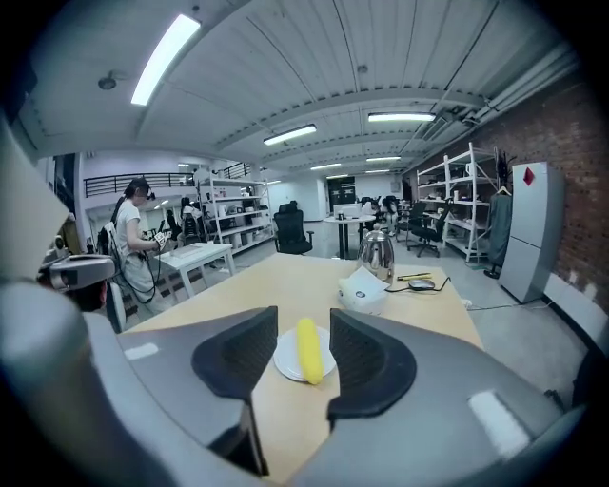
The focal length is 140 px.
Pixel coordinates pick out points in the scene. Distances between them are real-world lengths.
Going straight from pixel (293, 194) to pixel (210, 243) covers 14.9 feet.
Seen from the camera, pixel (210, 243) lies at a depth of 4.2 feet.
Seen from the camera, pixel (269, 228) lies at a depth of 15.0 feet.
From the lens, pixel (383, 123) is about 8.3 feet away.
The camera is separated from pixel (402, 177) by 14.1 feet.
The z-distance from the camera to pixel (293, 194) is 17.9 feet.
